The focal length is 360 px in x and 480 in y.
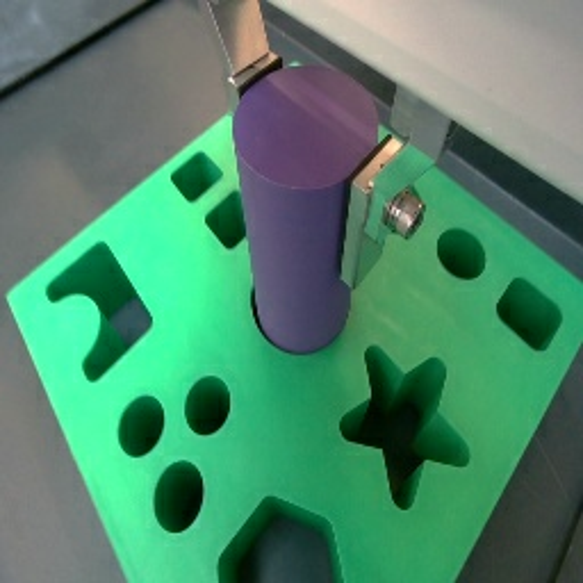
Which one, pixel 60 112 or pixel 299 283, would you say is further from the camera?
pixel 60 112

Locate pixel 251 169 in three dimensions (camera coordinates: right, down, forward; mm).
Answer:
(-10, -28, 109)

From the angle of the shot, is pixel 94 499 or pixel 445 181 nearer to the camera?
pixel 94 499

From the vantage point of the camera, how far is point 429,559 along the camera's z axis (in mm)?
138

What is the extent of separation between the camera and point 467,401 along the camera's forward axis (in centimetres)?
16.2

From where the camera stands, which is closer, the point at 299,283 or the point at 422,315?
the point at 299,283

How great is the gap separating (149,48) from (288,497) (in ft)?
1.18

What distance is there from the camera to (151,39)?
14.51 inches

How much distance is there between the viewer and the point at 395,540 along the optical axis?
14.1 centimetres

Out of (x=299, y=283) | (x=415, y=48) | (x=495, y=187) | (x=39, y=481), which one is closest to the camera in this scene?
(x=415, y=48)

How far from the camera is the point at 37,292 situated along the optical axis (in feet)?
0.65

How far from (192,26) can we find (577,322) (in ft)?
1.27

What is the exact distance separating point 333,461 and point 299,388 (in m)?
0.03

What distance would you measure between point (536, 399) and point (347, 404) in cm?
8.7

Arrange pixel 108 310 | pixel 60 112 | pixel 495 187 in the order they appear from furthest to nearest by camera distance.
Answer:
1. pixel 60 112
2. pixel 495 187
3. pixel 108 310

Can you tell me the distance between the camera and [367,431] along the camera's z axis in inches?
7.99

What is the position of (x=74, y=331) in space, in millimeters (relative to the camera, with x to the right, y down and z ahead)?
(-111, 16, 186)

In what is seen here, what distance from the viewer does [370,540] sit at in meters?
0.14

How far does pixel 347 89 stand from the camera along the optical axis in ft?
0.40

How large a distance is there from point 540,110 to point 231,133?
206 mm

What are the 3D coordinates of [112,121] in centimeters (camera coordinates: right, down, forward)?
(-15.7, -11.6, 32.1)

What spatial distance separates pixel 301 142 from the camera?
11.2 cm

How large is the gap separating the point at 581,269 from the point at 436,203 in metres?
0.12
